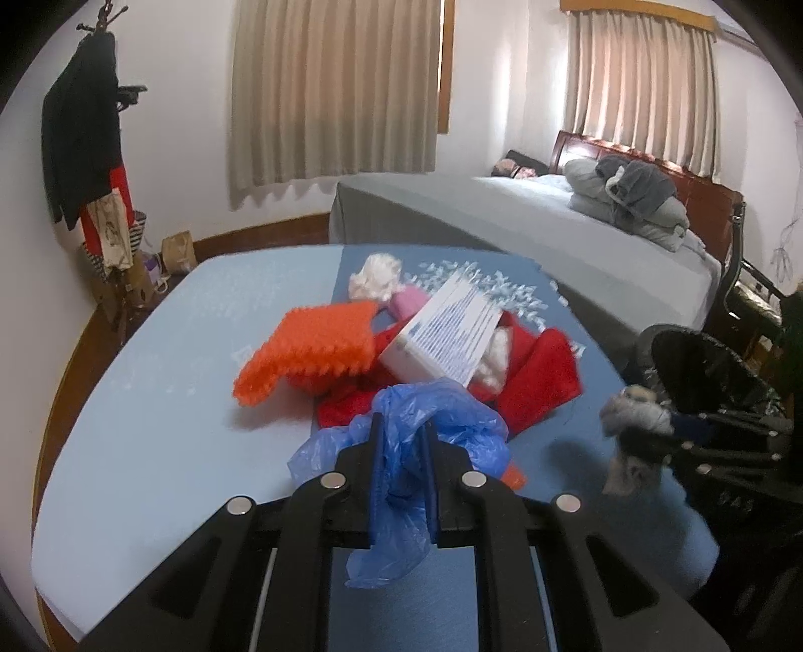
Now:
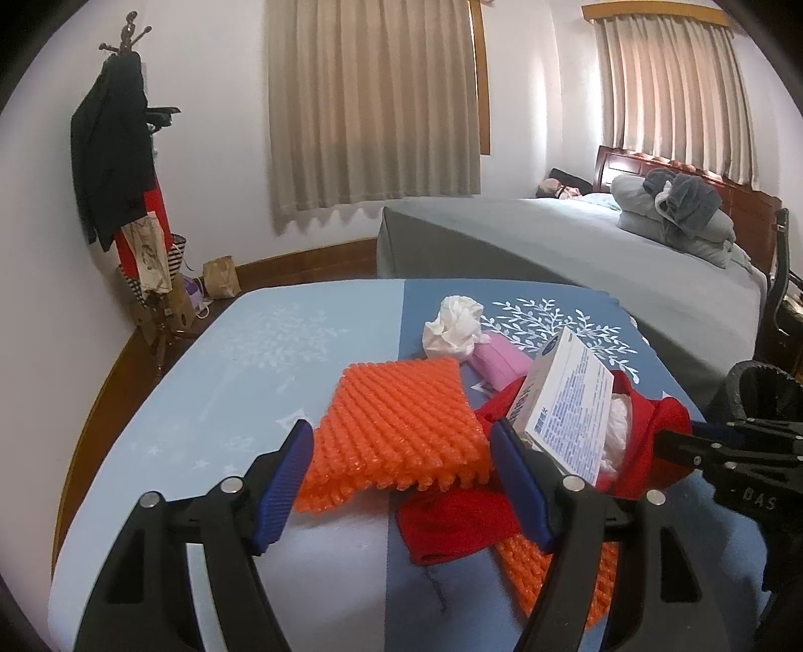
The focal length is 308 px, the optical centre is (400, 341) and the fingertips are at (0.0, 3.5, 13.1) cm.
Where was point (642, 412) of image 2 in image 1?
[522, 340]
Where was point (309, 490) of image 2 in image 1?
[247, 381]
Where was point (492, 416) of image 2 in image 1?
[389, 335]
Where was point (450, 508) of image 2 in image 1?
[355, 404]
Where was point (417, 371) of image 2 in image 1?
[339, 309]
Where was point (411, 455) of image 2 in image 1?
[315, 348]
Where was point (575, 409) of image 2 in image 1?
[452, 327]
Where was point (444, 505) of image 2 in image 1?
[351, 402]
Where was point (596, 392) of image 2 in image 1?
[478, 320]
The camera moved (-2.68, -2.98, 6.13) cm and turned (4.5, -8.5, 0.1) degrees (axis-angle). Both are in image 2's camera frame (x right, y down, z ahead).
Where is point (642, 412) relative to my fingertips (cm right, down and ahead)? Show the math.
Match in image 1: (522, 340)
Lens distortion: too large to triangulate
Estimated depth ≈ 14.3 cm
Right of the camera ≈ 14.9 cm
Down from the camera ≈ 4.3 cm
Offset = (right, down, depth) - fingertips = (14.9, 4.3, 14.3) - (0.0, 3.5, 13.1) = (14.9, 0.8, 1.2) cm
If I closed now, would that point be between the fingertips? no
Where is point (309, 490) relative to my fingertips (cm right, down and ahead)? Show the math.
Match in image 1: (247, 381)
Lens distortion: too large to triangulate
Estimated depth ≈ 12.9 cm
Right of the camera ≈ -4.3 cm
Down from the camera ≈ 7.0 cm
Offset = (right, down, depth) - fingertips = (-4.3, 7.0, 12.9) - (0.0, 3.5, 13.1) = (-4.3, 3.5, -0.2) cm
If I closed now, would that point be between the fingertips? no
